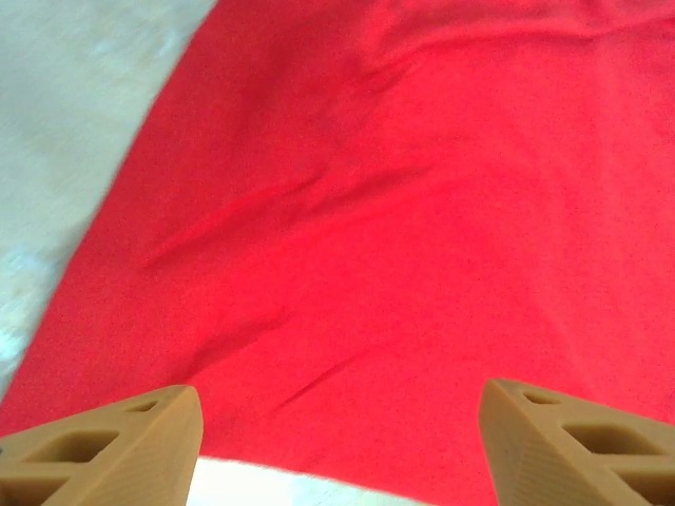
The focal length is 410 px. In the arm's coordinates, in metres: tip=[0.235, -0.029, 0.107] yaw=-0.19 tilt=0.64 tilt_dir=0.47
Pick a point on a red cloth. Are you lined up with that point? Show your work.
Red cloth: at (381, 206)
Spot straight below the gripper: (227, 317)
Gap right in the picture ~ 0.078 m
Gap up in the picture ~ 0.048 m
Picture right, in the arm's axes = (cos(yaw), sin(yaw)) = (cos(-0.19), sin(-0.19)) = (0.982, -0.189)
Picture up, in the arm's axes = (-sin(yaw), cos(yaw)) = (0.189, 0.982)
Move = gap right * picture right + gap up * picture up = 0.078 * (0.982, -0.189) + 0.048 * (0.189, 0.982) = (0.086, 0.032) m
New position = tip + move = (0.235, -0.029) + (0.086, 0.032) = (0.321, 0.003) m
Length of the move = sqrt(0.086**2 + 0.032**2) = 0.092 m
Lined up (within 0.02 m)? 0.092 >= 0.02, so no
